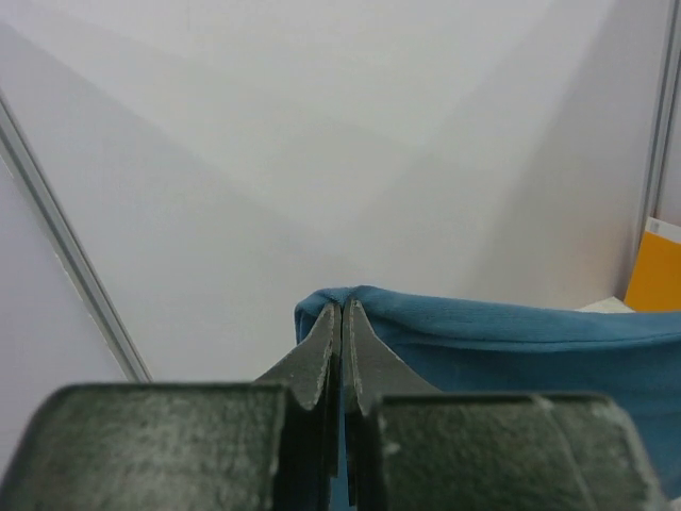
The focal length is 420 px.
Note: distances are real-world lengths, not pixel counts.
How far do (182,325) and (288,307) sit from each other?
0.693 feet

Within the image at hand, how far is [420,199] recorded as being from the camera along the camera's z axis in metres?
0.838

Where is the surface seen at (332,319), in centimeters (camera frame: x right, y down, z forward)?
(-0.4, 1.8, 11.8)

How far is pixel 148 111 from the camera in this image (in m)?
0.651

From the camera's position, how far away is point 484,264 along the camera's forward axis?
950 millimetres

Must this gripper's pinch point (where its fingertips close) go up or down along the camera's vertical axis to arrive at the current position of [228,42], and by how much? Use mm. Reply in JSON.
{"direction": "up", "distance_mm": 350}

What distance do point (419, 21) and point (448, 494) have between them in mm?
793

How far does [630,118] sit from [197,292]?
970mm

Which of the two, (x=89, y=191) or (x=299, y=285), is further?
(x=299, y=285)

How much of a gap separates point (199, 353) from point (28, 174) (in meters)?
0.437

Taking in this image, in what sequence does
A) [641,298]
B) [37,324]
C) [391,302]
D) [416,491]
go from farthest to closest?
1. [641,298]
2. [37,324]
3. [391,302]
4. [416,491]

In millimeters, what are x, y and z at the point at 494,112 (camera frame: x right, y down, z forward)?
(284, -278, 798)

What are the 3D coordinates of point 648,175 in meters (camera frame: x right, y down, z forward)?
(0.700, -0.189, 0.956)

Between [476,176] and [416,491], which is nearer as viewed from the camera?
[416,491]

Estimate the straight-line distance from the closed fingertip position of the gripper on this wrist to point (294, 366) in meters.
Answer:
0.064

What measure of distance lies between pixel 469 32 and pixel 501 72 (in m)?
0.099

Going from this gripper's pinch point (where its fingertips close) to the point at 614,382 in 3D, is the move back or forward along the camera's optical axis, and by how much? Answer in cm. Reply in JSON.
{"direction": "forward", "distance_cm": 4.4}

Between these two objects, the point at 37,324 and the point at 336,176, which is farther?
the point at 336,176

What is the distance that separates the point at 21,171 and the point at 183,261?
27.6 centimetres

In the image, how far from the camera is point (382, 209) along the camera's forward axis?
82.5 cm

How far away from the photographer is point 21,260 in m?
0.613

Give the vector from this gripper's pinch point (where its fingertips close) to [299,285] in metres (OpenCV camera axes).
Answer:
(-0.094, 0.040, 0.700)

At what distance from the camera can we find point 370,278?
34.90 inches

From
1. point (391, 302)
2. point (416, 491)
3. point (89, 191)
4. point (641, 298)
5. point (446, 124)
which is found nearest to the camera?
point (416, 491)

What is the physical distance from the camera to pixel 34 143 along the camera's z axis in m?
0.628

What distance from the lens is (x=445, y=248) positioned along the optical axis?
35.54 inches

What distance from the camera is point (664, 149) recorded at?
0.923 m
